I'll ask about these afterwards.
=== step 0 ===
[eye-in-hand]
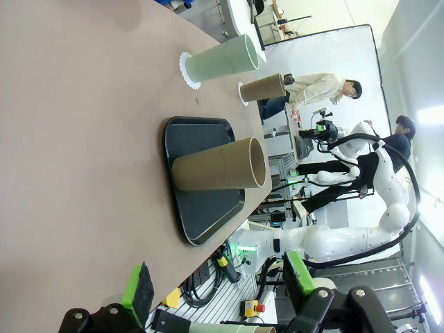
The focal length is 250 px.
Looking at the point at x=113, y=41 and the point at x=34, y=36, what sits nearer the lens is the point at x=34, y=36.
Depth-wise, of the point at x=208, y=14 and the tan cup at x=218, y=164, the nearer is the tan cup at x=218, y=164.
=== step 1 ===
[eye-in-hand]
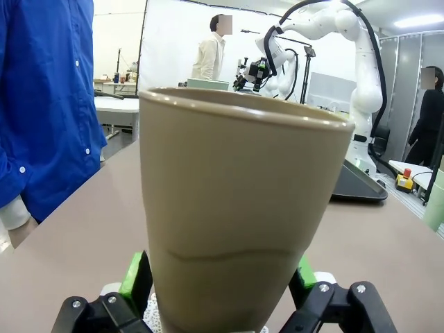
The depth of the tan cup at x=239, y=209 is 0.071 m.
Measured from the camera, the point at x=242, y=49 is 2.919 m away.
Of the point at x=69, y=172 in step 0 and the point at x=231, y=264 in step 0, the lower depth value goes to the point at x=69, y=172 in step 0.
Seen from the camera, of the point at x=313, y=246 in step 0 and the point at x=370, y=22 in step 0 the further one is the point at x=370, y=22 in step 0.
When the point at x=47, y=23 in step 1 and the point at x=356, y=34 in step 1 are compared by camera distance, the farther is the point at x=356, y=34 in step 1.
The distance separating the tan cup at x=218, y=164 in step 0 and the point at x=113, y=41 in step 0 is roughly 0.269 m.
